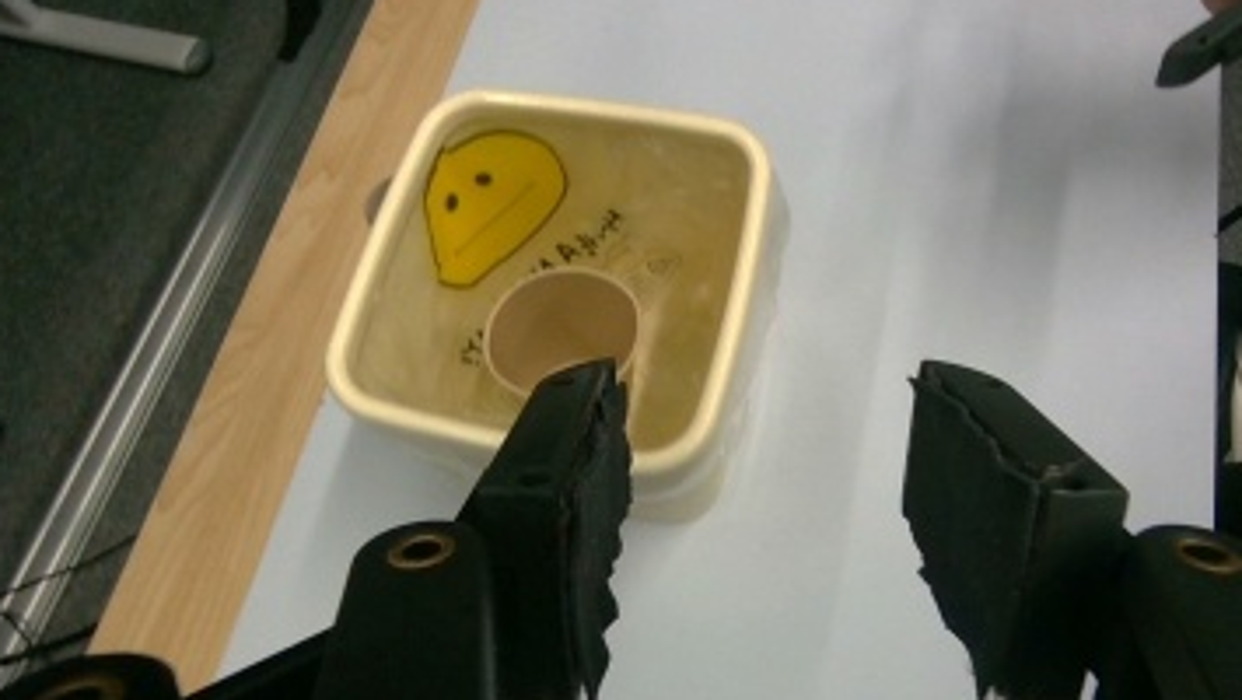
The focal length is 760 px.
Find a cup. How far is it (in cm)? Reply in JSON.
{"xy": [565, 320], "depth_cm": 38.9}
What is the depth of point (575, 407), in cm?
9.6
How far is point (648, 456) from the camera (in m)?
0.275
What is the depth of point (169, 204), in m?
1.337
